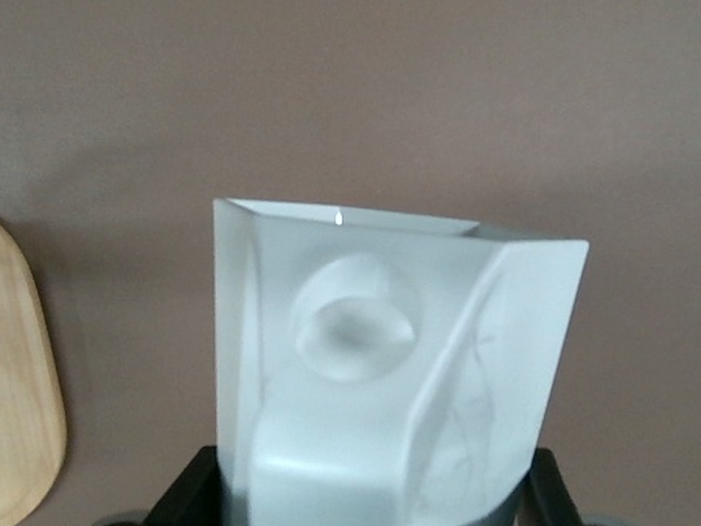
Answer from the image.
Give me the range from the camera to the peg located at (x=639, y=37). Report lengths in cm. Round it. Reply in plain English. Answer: I can't spot any peg.
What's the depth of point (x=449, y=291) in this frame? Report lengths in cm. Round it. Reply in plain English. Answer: Somewhere near 11 cm.
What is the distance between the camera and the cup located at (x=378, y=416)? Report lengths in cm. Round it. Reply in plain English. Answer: Depth: 11 cm.
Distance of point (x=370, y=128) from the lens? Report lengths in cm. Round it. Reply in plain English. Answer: I'd say 41 cm.
